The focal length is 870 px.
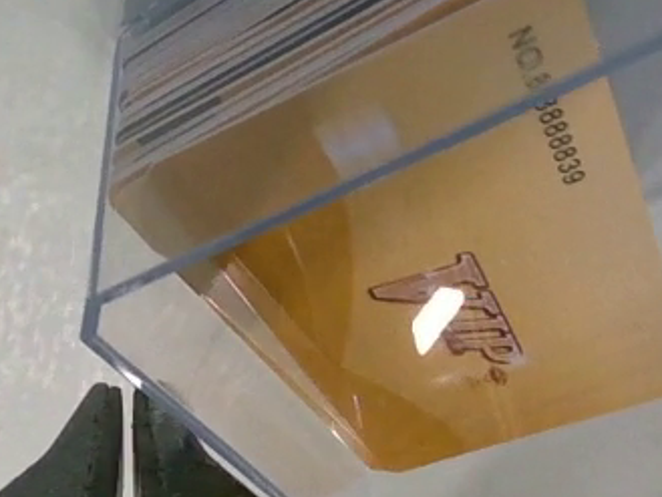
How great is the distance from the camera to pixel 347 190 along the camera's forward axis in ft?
0.40

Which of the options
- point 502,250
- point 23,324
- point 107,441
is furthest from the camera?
point 23,324

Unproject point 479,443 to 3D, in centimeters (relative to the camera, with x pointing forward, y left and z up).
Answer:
(16.3, -2.6, -3.5)

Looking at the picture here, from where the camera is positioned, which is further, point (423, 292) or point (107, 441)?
point (423, 292)

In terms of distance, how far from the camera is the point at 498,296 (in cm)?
14.0

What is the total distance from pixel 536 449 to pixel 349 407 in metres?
0.11

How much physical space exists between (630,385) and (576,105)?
0.184 feet

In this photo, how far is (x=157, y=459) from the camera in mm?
104

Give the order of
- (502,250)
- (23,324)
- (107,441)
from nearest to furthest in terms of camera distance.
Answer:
1. (107,441)
2. (502,250)
3. (23,324)

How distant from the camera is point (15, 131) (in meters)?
0.15

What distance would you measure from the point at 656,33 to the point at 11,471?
0.605 ft

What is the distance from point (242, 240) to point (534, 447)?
152 mm

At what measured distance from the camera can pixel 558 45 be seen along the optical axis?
0.12 metres

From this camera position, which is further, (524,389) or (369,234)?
(524,389)

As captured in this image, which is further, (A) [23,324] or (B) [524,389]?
(A) [23,324]

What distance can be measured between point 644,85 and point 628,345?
4.7cm

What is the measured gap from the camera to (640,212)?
0.13 m

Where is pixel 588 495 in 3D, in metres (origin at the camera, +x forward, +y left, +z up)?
(0.268, -0.072, -0.072)

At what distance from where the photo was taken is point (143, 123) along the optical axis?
0.12m

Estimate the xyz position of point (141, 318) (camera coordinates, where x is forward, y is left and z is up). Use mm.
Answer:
(132, 29, -11)

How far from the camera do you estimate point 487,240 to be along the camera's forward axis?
0.13m

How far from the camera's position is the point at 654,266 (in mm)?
139

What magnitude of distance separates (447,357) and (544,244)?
2.6 cm
